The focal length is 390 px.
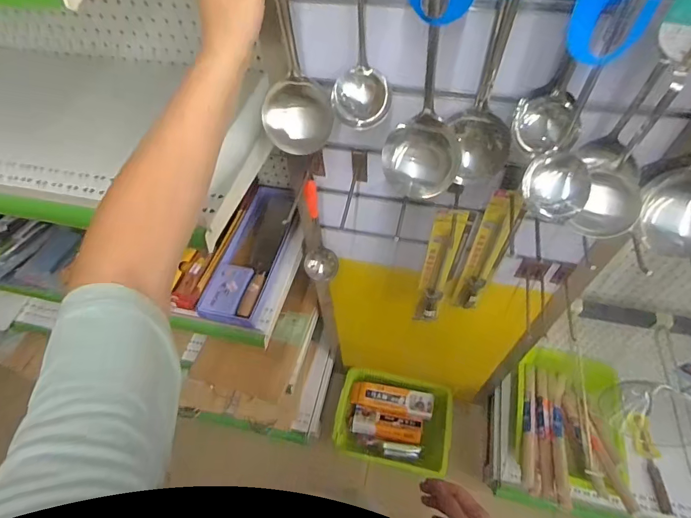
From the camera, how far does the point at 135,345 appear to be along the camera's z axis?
0.27 meters

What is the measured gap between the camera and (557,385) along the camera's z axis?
1.23 m

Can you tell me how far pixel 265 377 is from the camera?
1052 millimetres

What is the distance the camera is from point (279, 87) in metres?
0.51

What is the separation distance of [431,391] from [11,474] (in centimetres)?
127.5

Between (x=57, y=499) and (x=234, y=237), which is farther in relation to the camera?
(x=234, y=237)

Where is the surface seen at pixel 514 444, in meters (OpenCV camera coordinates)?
(0.496, 0.544, 1.154)

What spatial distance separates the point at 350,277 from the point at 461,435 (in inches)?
26.18

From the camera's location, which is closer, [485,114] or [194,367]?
[485,114]

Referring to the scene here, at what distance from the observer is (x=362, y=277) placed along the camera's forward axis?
1445 mm

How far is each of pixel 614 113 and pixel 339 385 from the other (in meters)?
1.24

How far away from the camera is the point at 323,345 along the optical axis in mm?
1421

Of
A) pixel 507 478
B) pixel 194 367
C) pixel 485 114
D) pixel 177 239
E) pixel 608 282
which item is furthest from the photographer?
pixel 507 478

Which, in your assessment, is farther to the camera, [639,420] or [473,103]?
[639,420]

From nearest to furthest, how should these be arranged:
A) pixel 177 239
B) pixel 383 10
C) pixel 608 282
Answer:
pixel 177 239, pixel 383 10, pixel 608 282

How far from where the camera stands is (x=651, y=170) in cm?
43.0

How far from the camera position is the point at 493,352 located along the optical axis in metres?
1.28

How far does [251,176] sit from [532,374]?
3.559ft

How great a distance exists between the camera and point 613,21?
28.3 centimetres

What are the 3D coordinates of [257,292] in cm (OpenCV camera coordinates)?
(-17.2, 6.5, 76.8)

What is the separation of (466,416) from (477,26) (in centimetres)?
124.6

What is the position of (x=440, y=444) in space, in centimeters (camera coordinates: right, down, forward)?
(30.7, 60.0, 127.2)

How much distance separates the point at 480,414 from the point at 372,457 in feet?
1.29
